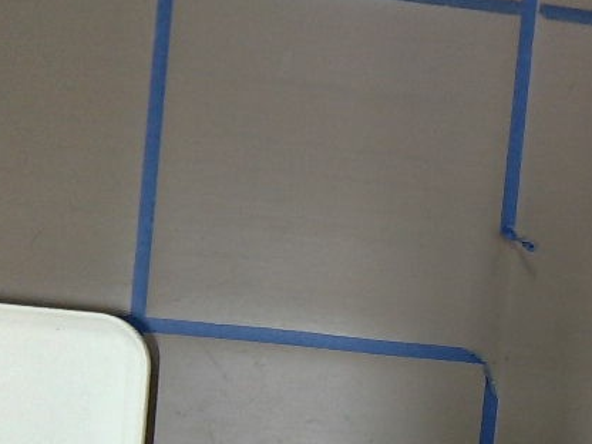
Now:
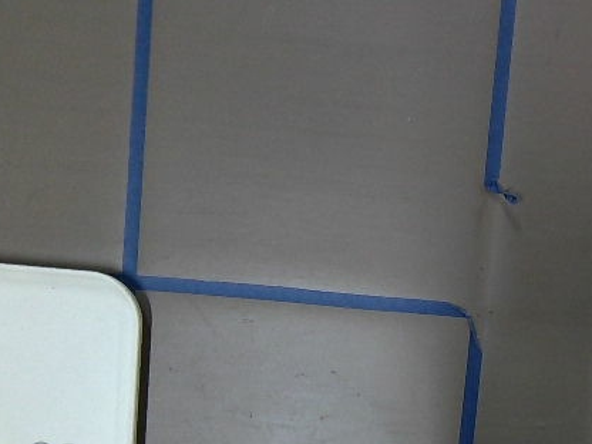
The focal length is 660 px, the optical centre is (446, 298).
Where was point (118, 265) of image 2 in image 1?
[126, 307]
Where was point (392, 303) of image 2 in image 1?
[406, 348]
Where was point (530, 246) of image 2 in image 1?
[546, 293]
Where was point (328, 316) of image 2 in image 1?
[341, 361]
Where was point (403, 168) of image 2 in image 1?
[420, 213]
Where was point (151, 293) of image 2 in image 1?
[160, 336]
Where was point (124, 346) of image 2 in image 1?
[132, 390]
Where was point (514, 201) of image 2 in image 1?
[530, 248]
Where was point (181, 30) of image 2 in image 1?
[200, 73]
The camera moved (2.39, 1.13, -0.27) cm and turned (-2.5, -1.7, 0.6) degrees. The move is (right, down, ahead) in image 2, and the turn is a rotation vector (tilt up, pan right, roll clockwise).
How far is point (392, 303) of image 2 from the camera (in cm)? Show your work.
Same point in image 1: (406, 348)
Lens distortion: small
With the camera's turn undone = (406, 348) rotated by (2.5, 1.7, -0.6) degrees = (426, 319)
Shift in x = 426 - 392 = 34 px
Pixels from centre = 426 - 446 = -20 px
Depth = (focal length * move right - pixels from centre * move ahead) / shift = (660 * 2.39 - (-20) * (-0.27)) / 34 = (1577.4 - 5.4) / 34 = 1572 / 34 = 46.2 cm
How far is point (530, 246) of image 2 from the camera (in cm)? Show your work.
Same point in image 1: (546, 293)
Lens distortion: small
With the camera's turn undone = (546, 293) rotated by (2.5, 1.7, -0.6) degrees = (566, 263)
Shift in x = 566 - 530 = 36 px
Pixels from centre = 566 - 446 = 120 px
Depth = (focal length * move right - pixels from centre * move ahead) / shift = (660 * 2.39 - 120 * (-0.27)) / 36 = (1577.4 - (-32.4)) / 36 = 1609.8 / 36 = 44.7 cm
